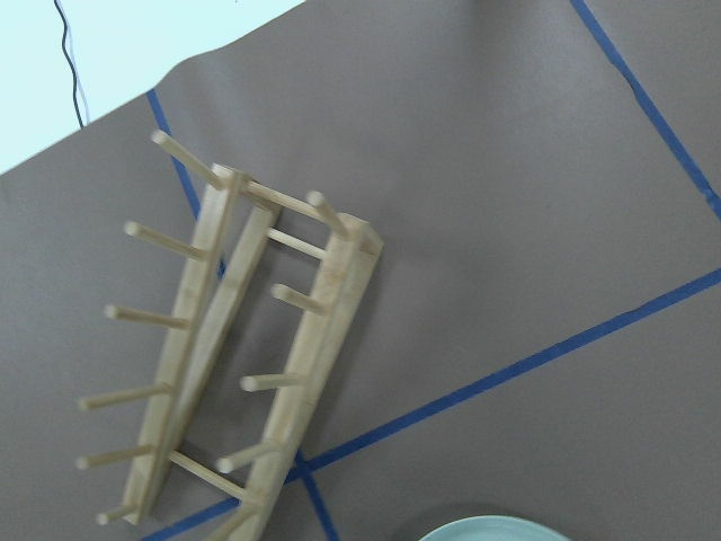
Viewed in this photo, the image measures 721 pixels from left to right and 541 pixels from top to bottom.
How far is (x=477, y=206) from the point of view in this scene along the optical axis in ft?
1.480

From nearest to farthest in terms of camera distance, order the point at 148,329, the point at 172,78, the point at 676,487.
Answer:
1. the point at 676,487
2. the point at 148,329
3. the point at 172,78

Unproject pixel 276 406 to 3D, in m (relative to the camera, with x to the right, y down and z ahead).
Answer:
(-0.064, 0.100, 0.396)

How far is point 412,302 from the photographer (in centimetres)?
44.8

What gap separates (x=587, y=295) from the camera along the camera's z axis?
16.58 inches

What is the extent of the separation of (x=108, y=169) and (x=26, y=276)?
13.6 cm

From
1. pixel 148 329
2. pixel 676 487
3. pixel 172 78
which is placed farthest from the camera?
pixel 172 78

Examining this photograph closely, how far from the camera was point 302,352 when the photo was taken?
386 millimetres

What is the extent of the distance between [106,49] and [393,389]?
590mm

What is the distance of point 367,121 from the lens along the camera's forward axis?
48.4 centimetres

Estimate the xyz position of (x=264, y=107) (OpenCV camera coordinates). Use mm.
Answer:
(-94, -161, 508)

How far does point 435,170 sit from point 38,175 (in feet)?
1.352

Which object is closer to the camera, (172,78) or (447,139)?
(447,139)

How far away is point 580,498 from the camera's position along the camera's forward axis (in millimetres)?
399

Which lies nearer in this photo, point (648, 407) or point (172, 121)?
point (648, 407)

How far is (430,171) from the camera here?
46.5cm

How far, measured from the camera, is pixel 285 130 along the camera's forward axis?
1.638 feet

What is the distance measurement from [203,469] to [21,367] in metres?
0.220

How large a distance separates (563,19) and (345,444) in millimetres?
416

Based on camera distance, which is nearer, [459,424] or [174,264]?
[459,424]

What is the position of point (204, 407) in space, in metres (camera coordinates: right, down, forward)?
(-0.140, 0.120, 0.468)

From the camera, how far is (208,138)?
0.515 metres

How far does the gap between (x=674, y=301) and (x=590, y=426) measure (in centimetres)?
11.7
